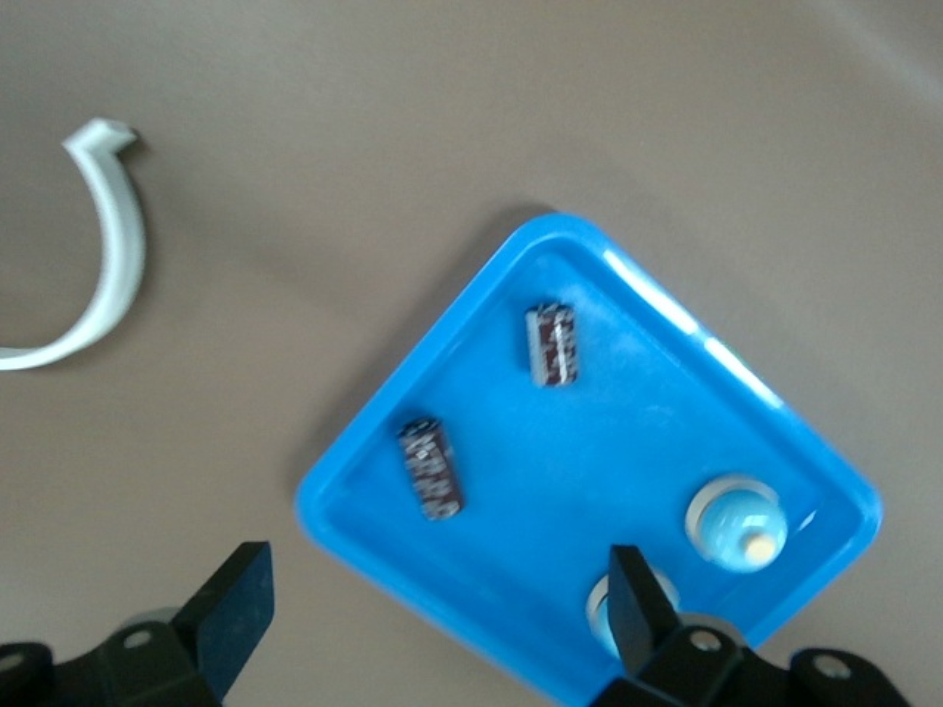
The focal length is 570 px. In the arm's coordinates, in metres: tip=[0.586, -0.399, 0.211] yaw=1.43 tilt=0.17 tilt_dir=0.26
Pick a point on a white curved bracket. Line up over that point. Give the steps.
White curved bracket: at (96, 143)
Going straight down, the gripper lands at: (437, 377)
Error right in the picture ≈ -0.177 m
Error up in the picture ≈ 0.144 m
Picture right, in the arm's axes = (cos(yaw), sin(yaw)) = (cos(1.43), sin(1.43)) = (0.140, 0.990)
Picture up, in the arm's axes = (-sin(yaw), cos(yaw)) = (-0.990, 0.140)
Move = error right * picture right + error up * picture up = -0.177 * (0.140, 0.990) + 0.144 * (-0.990, 0.140) = (-0.167, -0.155) m
New position = tip + move = (0.586, -0.399) + (-0.167, -0.155) = (0.419, -0.554) m
Length of the move = sqrt((-0.167)^2 + (-0.155)^2) = 0.228 m
Lined up to begin with (within 0.02 m)? 0.228 >= 0.02, so no
